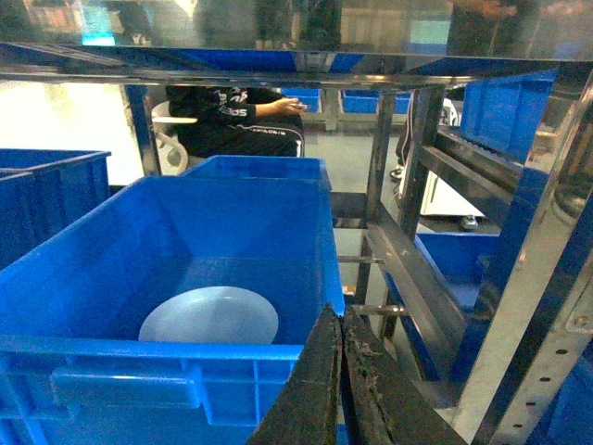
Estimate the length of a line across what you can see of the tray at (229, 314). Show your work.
Actual size ≈ 18.1 cm
Edges: (150, 313), (277, 316)
Size in the image = √((277 − 150)² + (316 − 313)²) = 127 px
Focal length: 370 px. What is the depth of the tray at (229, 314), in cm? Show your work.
Depth = focal length × actual size ÷ size in the image = 370 × 18.1 ÷ 127 = 52.7 cm
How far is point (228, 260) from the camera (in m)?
0.710
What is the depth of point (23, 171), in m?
0.750
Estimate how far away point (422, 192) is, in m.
1.023
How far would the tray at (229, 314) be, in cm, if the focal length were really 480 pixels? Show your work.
Depth = focal length × actual size ÷ size in the image = 480 × 18.1 ÷ 127 = 68.4 cm
